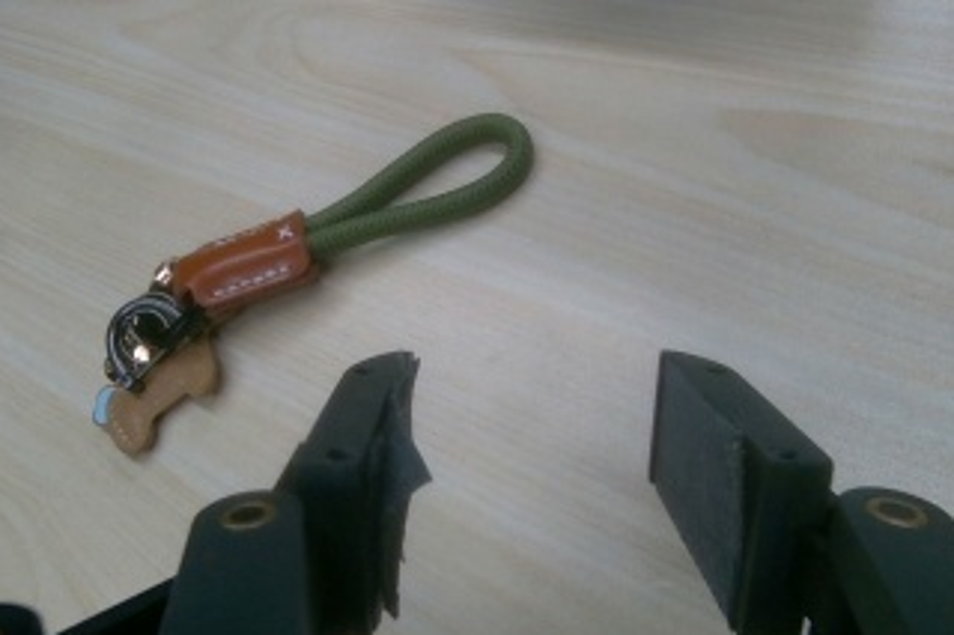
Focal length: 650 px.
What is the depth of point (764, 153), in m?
0.158
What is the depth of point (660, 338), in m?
0.149
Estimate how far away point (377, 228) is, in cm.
17.6
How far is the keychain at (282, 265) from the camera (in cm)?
18.5
